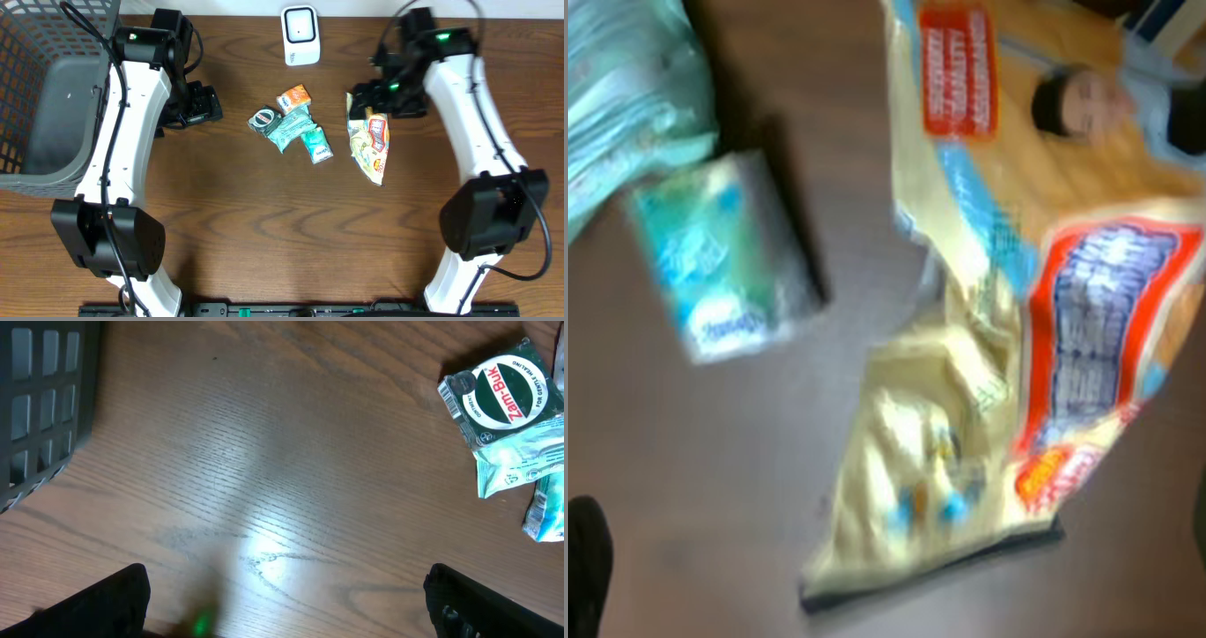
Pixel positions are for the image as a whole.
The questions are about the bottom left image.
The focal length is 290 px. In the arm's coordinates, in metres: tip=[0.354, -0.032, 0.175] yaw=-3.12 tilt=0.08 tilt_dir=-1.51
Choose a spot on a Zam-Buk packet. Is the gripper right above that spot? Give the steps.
Zam-Buk packet: at (502, 399)
Where the gripper would land: (283, 442)
Offset right in the picture: about 0.167 m
Offset up in the picture: about 0.047 m
Picture right, in the arm's axes = (cos(yaw), sin(yaw)) = (cos(-3.12), sin(-3.12)) = (-1.000, -0.022)
Picture up, in the arm's axes = (-sin(yaw), cos(yaw)) = (0.022, -1.000)
Move = offset right * picture right + offset up * picture up = 0.167 * (-1.000, -0.022) + 0.047 * (0.022, -1.000) = (-0.166, -0.051) m
Target = tip + move = (0.354, -0.032) + (-0.166, -0.051) = (0.188, -0.083) m
Distance to move = sqrt((-0.166)^2 + (-0.051)^2) = 0.174 m
Lined up (within 0.02 m)? 0.174 >= 0.02, so no
